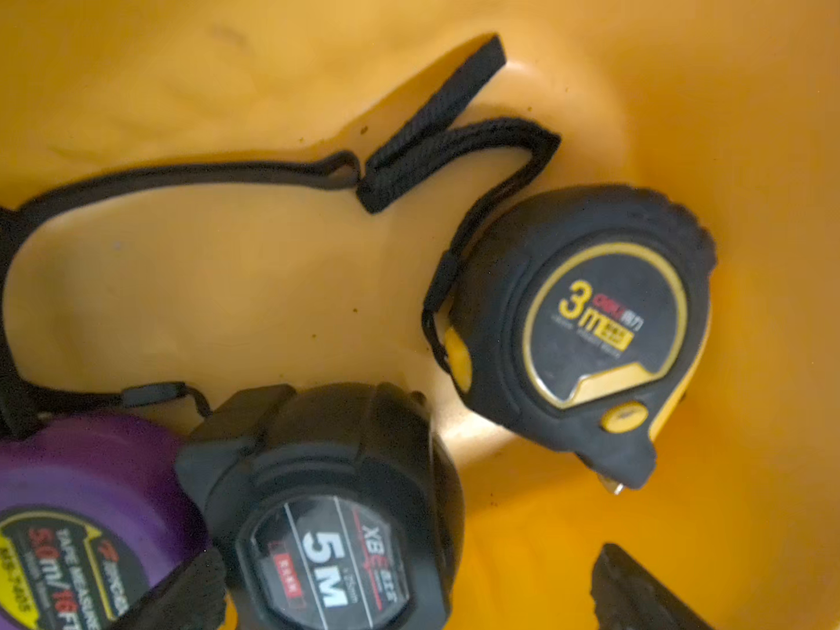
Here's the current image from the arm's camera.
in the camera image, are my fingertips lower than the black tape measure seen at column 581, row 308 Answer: Yes
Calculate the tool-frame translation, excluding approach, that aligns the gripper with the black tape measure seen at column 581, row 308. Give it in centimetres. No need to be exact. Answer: Right by 4 cm and up by 5 cm
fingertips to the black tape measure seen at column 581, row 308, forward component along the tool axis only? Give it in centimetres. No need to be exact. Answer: 2 cm
